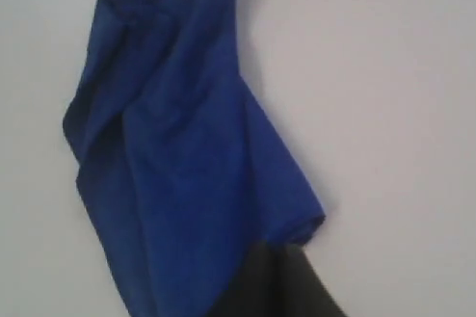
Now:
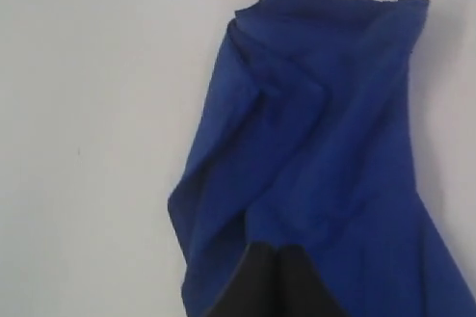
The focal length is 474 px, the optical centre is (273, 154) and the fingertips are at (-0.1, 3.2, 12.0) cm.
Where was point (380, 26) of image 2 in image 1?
out of view
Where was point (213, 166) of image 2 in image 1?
[95, 85]
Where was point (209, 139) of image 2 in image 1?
[91, 67]
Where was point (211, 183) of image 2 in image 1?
[95, 98]
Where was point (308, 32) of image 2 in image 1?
out of view
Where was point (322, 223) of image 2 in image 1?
[177, 111]
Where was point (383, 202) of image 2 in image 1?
[217, 86]
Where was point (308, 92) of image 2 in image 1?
[160, 22]
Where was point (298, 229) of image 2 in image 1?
[157, 117]
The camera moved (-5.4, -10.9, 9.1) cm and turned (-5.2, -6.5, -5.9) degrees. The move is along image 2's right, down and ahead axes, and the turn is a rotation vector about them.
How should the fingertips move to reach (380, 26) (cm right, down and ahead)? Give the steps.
In image 1: out of view, so can't triangulate
Depth ≈ 26.6 cm
Right of the camera = (x - centre x) * depth / focal length = (380 - 273) * 26.6 / 474 = 6.0 cm
Down from the camera = (y - centre y) * depth / focal length = (26 - 154) * 26.6 / 474 = -7.2 cm
From the fingertips = (right, down, depth) - fingertips = (6.0, -7.2, 26.6) - (-0.1, 3.2, 12.0) = (6.1, -10.4, 14.6) cm
Between the fingers? no
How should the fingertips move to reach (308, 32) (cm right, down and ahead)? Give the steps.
In image 1: out of view, so can't triangulate
Depth ≈ 29.3 cm
Right of the camera = (x - centre x) * depth / focal length = (308 - 273) * 29.3 / 474 = 2.2 cm
Down from the camera = (y - centre y) * depth / focal length = (32 - 154) * 29.3 / 474 = -7.5 cm
From the fingertips = (right, down, depth) - fingertips = (2.2, -7.5, 29.3) - (-0.1, 3.2, 12.0) = (2.3, -10.7, 17.3) cm
Between the fingers? no
